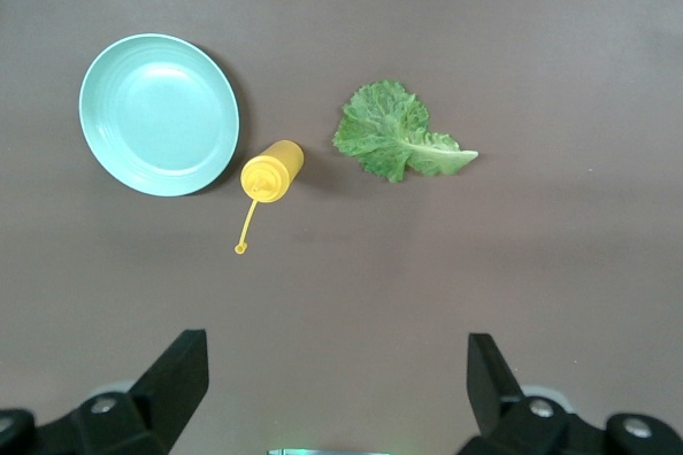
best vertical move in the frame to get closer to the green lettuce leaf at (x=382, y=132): up
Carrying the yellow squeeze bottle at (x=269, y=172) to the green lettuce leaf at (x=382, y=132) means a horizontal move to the right in the frame.
